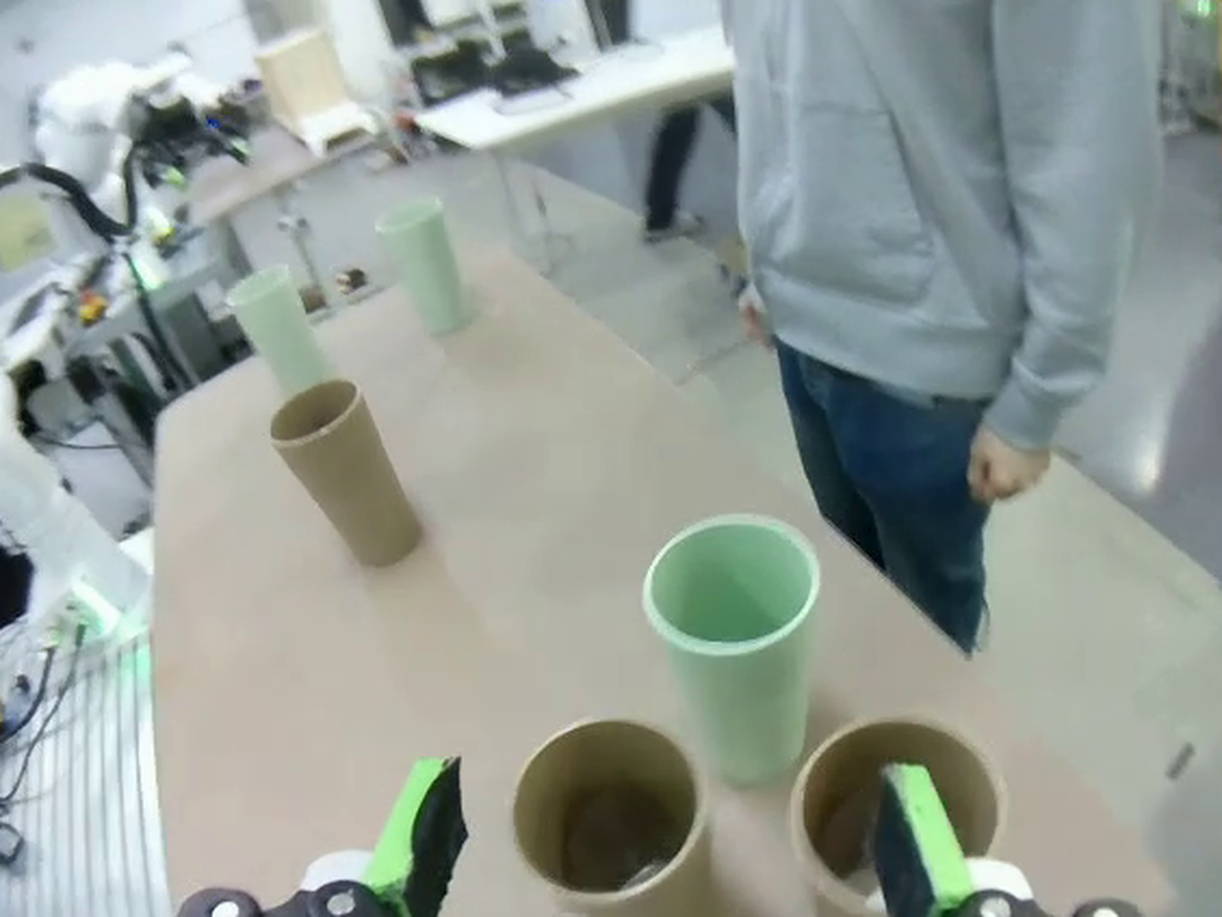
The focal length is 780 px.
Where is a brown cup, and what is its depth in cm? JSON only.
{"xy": [326, 438], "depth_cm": 58.4}
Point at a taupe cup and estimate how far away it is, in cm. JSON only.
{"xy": [837, 790], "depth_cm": 33.8}
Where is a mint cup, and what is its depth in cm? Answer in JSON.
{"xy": [731, 590], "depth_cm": 44.4}
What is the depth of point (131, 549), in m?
1.062
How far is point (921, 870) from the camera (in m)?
0.099
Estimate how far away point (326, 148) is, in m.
2.085
